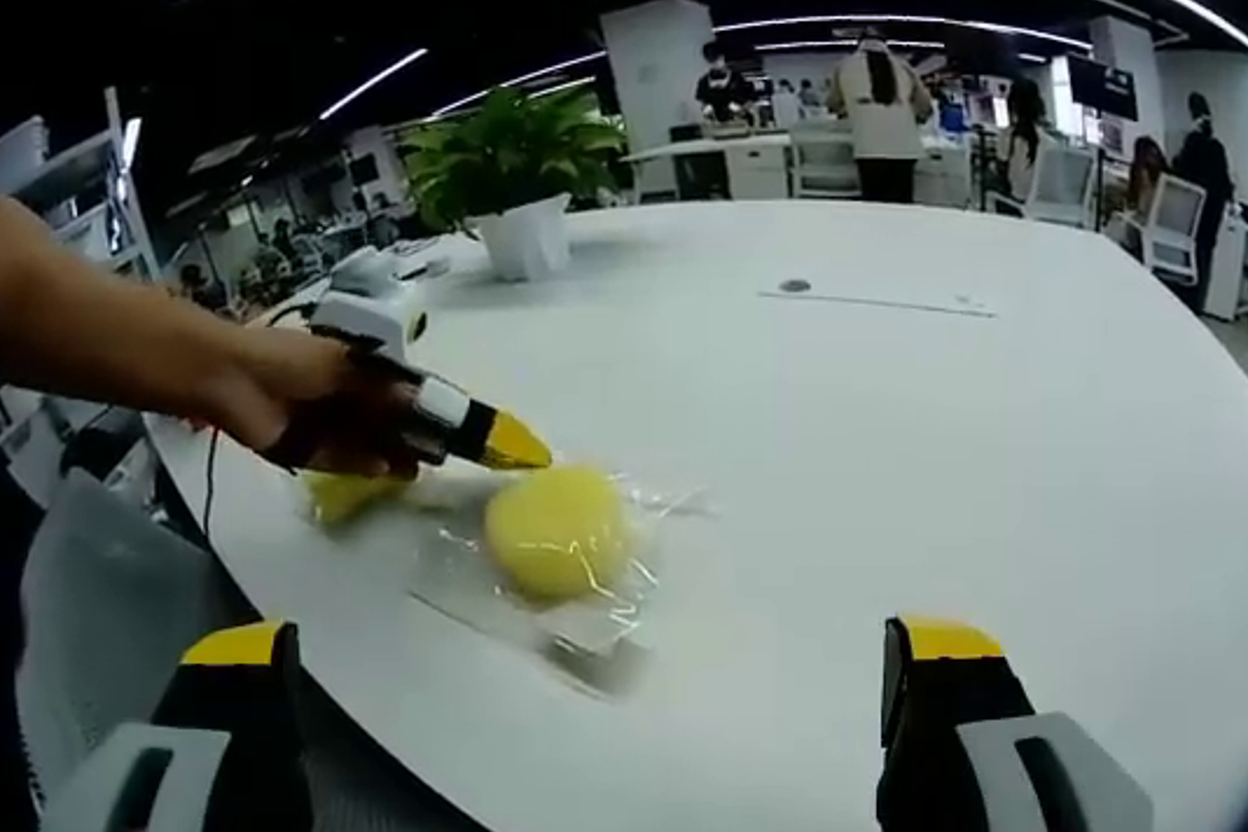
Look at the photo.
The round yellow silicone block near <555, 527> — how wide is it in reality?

7.5 centimetres

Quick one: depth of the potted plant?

Close to 68.7 centimetres.

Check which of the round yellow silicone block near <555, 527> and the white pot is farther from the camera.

Probably the white pot.

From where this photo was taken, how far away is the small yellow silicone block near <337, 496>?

35.3 centimetres, roughly.

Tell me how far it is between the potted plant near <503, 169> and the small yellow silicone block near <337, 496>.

Best guess: 55.9 centimetres.

